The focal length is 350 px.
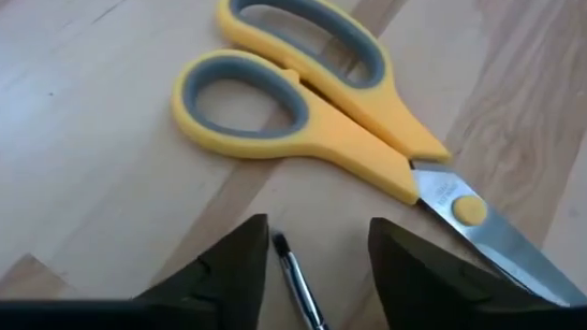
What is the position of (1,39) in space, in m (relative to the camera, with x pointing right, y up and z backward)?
(-0.099, 0.042, -0.115)

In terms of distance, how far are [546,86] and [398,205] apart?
81 millimetres

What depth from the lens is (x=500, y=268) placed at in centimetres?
10.5

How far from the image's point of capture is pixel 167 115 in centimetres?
11.2

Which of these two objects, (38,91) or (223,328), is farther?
(38,91)

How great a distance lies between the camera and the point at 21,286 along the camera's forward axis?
9.0 centimetres

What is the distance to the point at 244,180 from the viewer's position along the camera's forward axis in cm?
10.7

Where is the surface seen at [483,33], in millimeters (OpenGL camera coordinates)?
(76, 52, -140)

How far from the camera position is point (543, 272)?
105 millimetres

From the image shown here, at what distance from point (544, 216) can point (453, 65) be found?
2.43 inches

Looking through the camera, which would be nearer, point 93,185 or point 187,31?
point 93,185

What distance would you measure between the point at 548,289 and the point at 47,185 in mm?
152

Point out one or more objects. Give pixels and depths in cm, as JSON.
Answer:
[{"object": "thin dark-handled brush", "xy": [297, 288], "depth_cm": 9.6}]

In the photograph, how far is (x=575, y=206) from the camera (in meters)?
0.117

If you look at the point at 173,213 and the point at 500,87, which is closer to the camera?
the point at 173,213

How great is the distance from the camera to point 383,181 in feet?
0.353

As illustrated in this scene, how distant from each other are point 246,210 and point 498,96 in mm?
102

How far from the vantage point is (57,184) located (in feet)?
0.329
